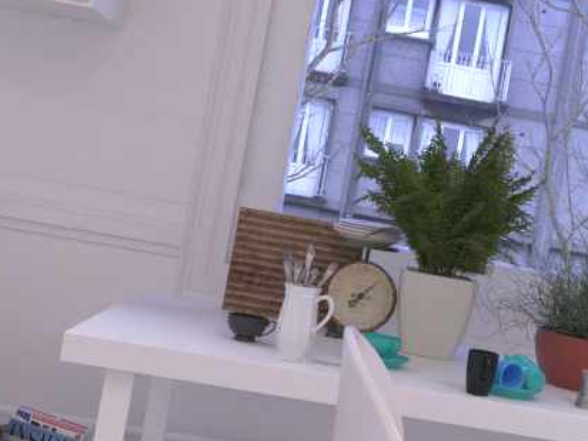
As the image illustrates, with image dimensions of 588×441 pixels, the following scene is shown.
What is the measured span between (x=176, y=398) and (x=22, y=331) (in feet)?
1.37

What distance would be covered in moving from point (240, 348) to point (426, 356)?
48 centimetres

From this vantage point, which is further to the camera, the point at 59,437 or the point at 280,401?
the point at 280,401

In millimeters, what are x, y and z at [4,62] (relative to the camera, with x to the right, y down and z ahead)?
(-717, -398, 3252)

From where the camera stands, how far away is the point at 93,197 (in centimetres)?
325

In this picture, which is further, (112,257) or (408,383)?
(112,257)

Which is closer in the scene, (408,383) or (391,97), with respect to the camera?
(408,383)

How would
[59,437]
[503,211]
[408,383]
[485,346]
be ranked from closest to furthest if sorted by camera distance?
1. [408,383]
2. [503,211]
3. [59,437]
4. [485,346]

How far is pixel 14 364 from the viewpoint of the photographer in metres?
3.27

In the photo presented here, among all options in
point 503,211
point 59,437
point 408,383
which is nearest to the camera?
point 408,383

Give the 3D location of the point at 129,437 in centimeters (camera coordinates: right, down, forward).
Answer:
(-41, 54, 327)

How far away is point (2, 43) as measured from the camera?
3.25 meters

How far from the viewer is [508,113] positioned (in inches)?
256

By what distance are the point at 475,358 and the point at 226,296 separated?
84 cm

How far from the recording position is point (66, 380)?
10.7 feet

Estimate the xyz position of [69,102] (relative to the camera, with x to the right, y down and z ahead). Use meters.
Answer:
(-0.56, -0.30, 3.25)

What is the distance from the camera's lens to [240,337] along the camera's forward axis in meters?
2.47

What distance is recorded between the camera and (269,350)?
7.88 ft

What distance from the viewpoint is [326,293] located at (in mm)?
2770

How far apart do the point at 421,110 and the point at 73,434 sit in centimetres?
394

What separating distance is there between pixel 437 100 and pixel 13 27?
11.8 ft

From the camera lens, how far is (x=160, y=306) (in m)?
2.80

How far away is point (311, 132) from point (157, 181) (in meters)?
3.36
